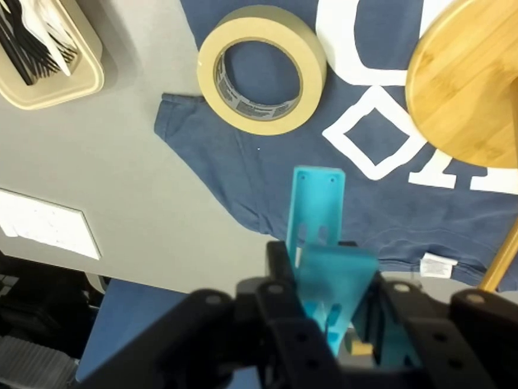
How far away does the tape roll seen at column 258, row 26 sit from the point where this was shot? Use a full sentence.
The camera sees the tape roll seen at column 258, row 26 at a depth of 13.6 in.

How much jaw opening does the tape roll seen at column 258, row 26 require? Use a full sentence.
Width-wise, the tape roll seen at column 258, row 26 comes in at 4.4 in.

